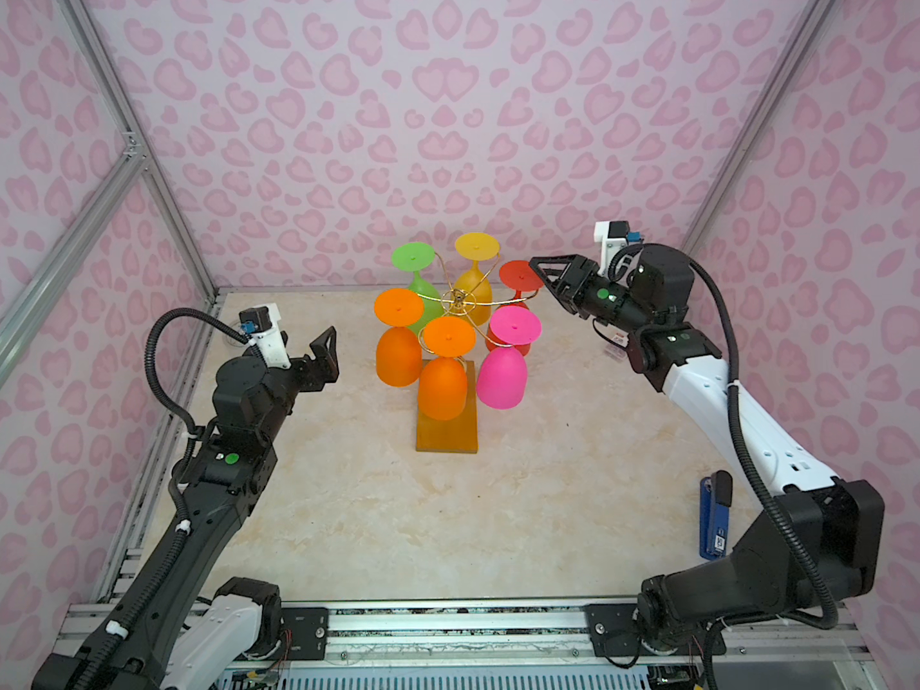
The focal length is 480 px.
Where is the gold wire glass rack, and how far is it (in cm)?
(432, 436), 94.7 cm
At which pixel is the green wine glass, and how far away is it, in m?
(416, 257), 0.823 m
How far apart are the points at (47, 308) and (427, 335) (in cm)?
54.3
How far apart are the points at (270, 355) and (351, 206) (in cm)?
53.7
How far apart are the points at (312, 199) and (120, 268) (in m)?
0.406
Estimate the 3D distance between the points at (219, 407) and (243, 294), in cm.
73.3
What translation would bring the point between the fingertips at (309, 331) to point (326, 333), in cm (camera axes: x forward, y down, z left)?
-4.8, 0.2, -3.6
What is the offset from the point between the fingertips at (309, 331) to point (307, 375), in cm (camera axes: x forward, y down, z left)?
-8.7, 6.1, -1.6
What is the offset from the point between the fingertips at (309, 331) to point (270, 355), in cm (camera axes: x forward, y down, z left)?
-10.5, 3.2, 3.0
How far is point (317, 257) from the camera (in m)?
1.190
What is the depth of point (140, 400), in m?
0.993
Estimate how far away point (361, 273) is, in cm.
123.2
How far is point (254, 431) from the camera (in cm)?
56.5
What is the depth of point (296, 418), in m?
0.995
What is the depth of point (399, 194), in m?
1.066
